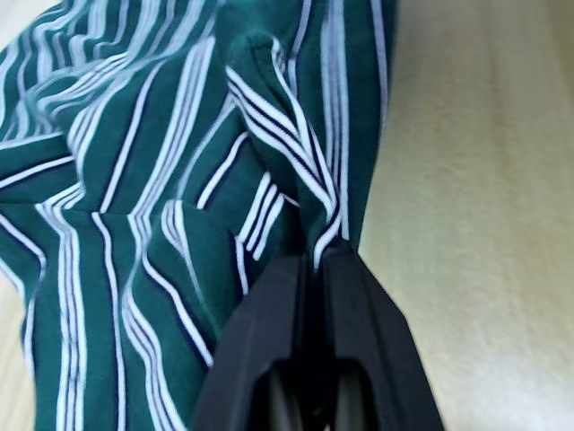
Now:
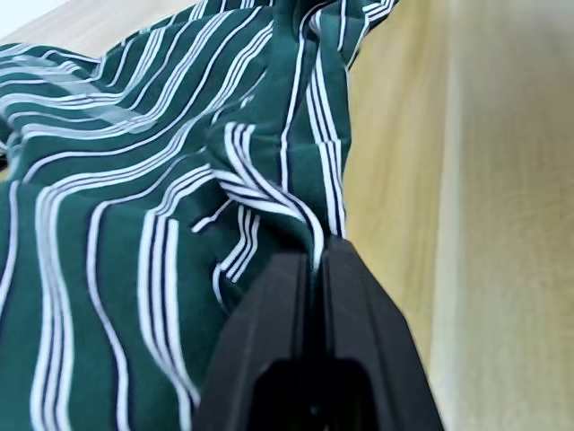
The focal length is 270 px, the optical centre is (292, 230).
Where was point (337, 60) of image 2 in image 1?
out of view
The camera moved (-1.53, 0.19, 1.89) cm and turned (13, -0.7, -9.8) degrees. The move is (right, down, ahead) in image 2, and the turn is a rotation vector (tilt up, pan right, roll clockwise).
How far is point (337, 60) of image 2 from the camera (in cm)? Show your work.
Same point in image 1: out of view, so can't triangulate
Depth by eye ≈ 17.4 cm
